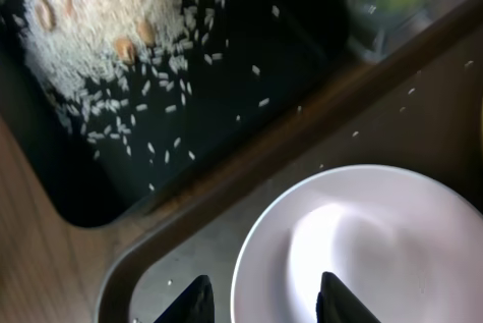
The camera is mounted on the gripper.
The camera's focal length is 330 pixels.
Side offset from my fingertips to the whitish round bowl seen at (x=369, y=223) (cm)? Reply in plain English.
To be in line with the whitish round bowl seen at (x=369, y=223), the fingertips should slide 5.9 centimetres to the right.
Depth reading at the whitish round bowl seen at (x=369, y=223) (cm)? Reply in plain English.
The camera sees the whitish round bowl seen at (x=369, y=223) at a depth of 17.8 centimetres.
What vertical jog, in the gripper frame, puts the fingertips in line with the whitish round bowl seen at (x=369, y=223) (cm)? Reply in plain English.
In the gripper's own frame, the vertical correction needed to align with the whitish round bowl seen at (x=369, y=223) is 2.3 centimetres down.
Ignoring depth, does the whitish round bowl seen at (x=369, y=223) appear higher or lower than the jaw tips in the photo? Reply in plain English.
The whitish round bowl seen at (x=369, y=223) is higher in the photo.
